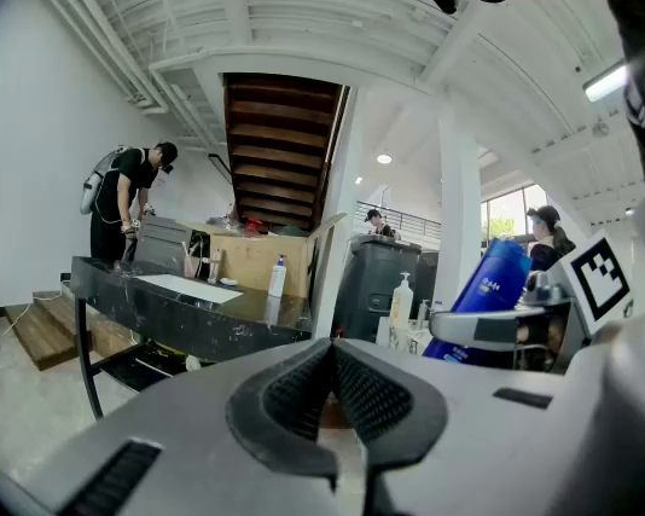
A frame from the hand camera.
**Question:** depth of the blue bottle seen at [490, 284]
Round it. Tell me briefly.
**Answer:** Looking through the camera, the blue bottle seen at [490, 284] is about 0.14 metres away.

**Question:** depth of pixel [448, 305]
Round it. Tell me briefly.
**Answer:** Looking through the camera, pixel [448, 305] is about 1.12 metres away.

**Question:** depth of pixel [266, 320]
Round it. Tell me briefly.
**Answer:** Looking through the camera, pixel [266, 320] is about 0.49 metres away.

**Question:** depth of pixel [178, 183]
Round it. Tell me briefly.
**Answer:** Looking through the camera, pixel [178, 183] is about 2.74 metres away.

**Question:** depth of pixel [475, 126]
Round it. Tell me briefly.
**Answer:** Looking through the camera, pixel [475, 126] is about 1.16 metres away.

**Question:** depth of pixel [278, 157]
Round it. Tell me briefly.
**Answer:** Looking through the camera, pixel [278, 157] is about 2.13 metres away.

